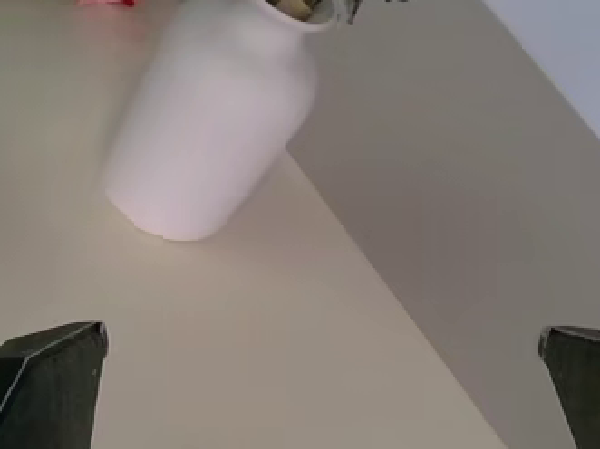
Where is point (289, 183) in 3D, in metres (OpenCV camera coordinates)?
(-0.008, -0.027, 0.486)

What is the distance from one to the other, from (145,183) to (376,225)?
201 millimetres

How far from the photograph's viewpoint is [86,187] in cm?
38.5

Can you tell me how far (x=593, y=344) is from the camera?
0.299 ft

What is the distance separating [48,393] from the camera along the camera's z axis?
0.08 metres

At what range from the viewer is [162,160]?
35.3 centimetres

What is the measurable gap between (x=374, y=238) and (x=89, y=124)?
0.21m

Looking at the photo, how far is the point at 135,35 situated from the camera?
475 millimetres

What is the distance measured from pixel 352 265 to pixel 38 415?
0.41 metres

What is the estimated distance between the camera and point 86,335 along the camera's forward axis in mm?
91

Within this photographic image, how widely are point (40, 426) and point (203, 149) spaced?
27.6 centimetres

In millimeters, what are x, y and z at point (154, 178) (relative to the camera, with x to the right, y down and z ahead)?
(-73, -23, 359)

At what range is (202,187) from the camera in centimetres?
36.0

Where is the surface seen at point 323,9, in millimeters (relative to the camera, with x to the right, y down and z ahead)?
(10, -95, 325)

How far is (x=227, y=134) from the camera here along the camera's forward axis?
336mm

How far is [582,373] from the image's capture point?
0.311 ft

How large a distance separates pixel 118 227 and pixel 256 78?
0.12 meters
